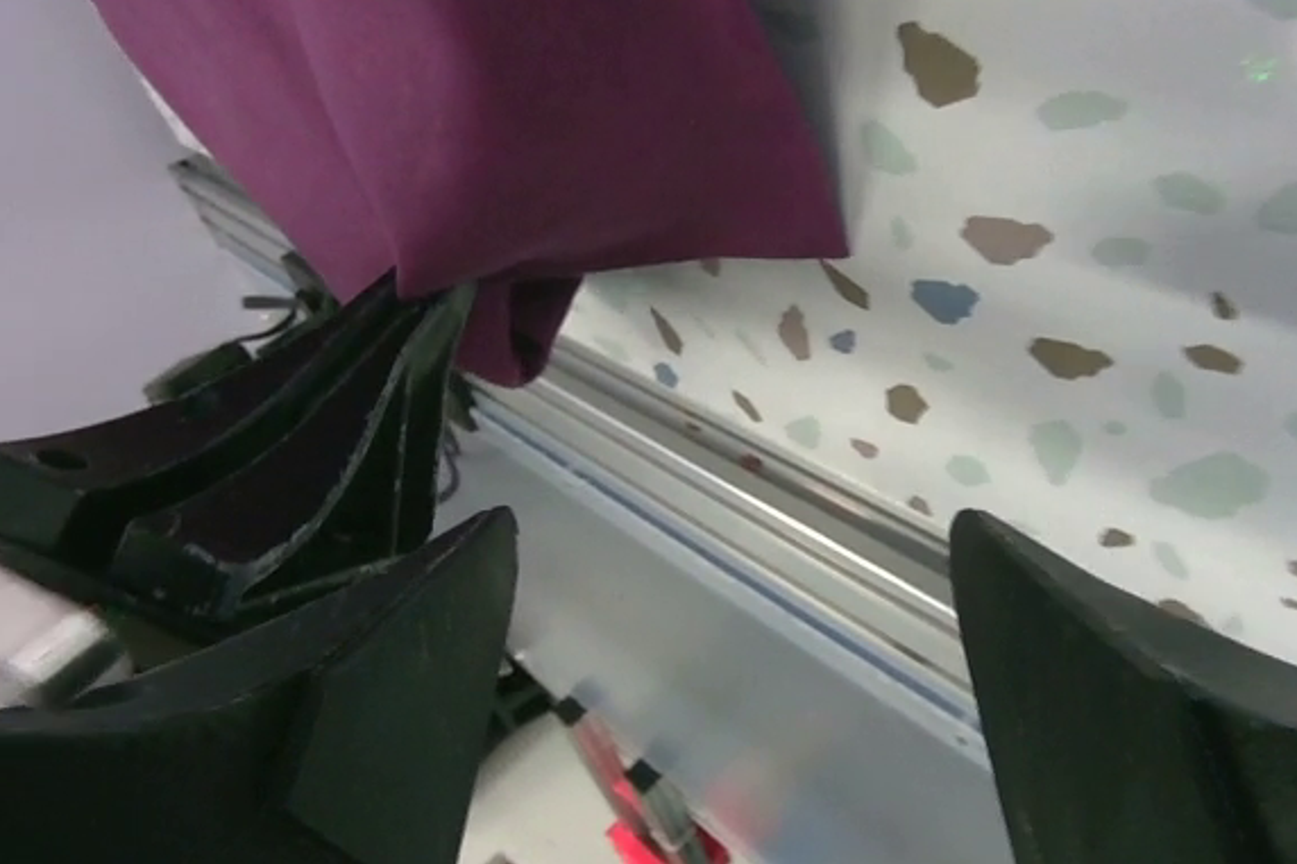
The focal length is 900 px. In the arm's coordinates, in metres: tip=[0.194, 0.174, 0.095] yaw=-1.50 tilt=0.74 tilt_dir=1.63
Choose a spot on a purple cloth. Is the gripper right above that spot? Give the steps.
Purple cloth: pixel (493, 71)
Spot straight below the gripper: (1012, 266)
Offset right in the image ≈ -0.084 m
Offset up in the image ≈ 0.039 m
Image right, in the arm's axes = (cos(yaw), sin(yaw)) = (cos(-1.50), sin(-1.50)) = (0.071, -0.997)
Image up, in the arm's axes = (-sin(yaw), cos(yaw)) = (0.997, 0.071)
Move = offset right · image right + offset up · image up = -0.084 · (0.071, -0.997) + 0.039 · (0.997, 0.071) = (0.033, 0.087) m
New position = tip + move = (0.194, 0.174) + (0.033, 0.087) = (0.227, 0.261) m
Length of the move = √(0.033² + 0.087²) = 0.093 m
Lined up (within 0.02 m)? 0.093 ≥ 0.02, so no
